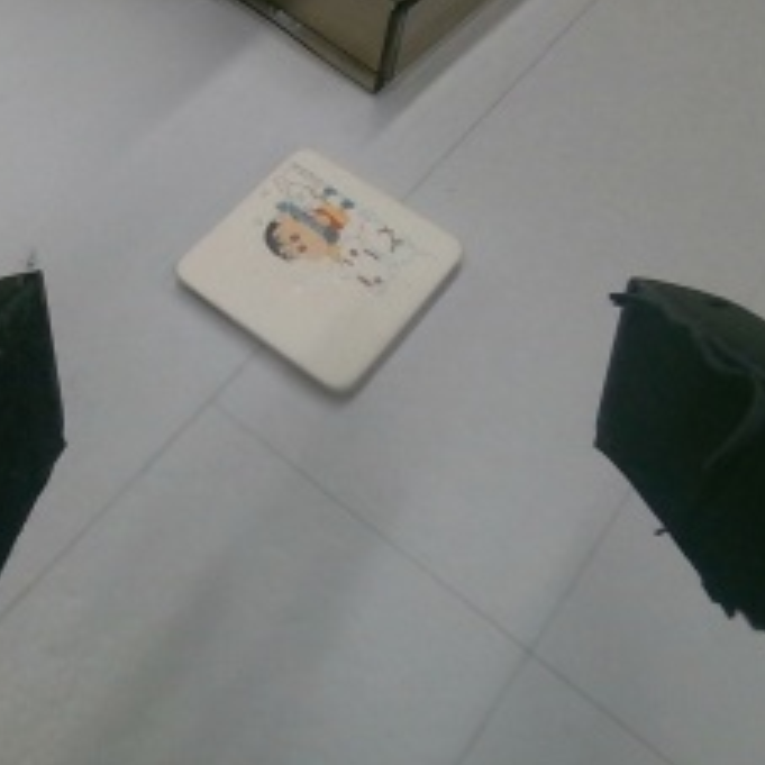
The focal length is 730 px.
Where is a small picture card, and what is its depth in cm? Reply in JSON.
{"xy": [321, 264], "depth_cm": 19.3}
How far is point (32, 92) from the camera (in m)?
0.226
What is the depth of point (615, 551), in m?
0.167
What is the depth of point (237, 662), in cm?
15.5
